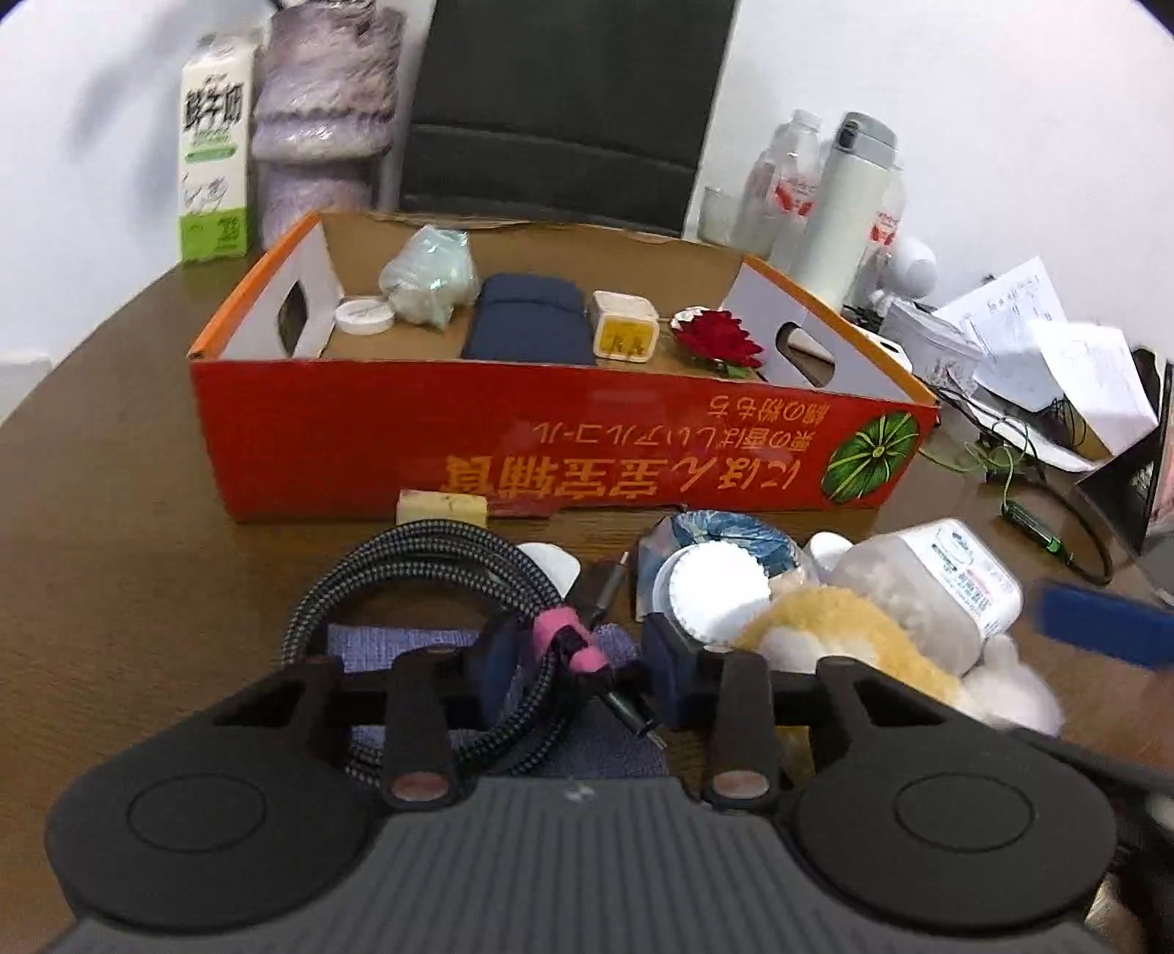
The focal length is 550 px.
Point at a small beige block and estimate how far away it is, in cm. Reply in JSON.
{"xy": [439, 505], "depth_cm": 18.1}
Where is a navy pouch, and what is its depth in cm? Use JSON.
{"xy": [529, 326], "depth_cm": 28.7}
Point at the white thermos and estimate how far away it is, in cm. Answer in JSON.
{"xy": [843, 213], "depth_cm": 42.2}
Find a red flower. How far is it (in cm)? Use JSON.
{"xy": [715, 338], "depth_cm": 34.4}
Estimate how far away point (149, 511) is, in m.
0.17
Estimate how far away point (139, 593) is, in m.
0.14
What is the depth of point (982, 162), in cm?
49.0
